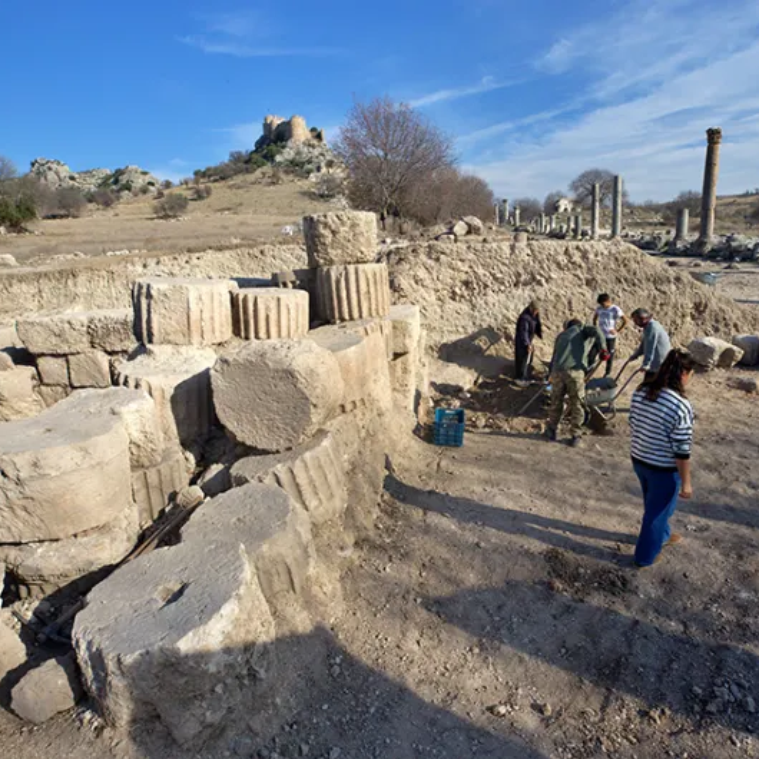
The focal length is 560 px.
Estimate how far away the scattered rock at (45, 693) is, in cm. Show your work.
Edge pixels: (9, 707), (77, 674)
Physical span ~ 32.3 cm
Span in the image = sqrt((77 - 9)**2 + (707 - 674)**2) = 76 px
Depth = focal length * physical span / span in the image = 560 * 32.3 / 76 = 238.0 cm
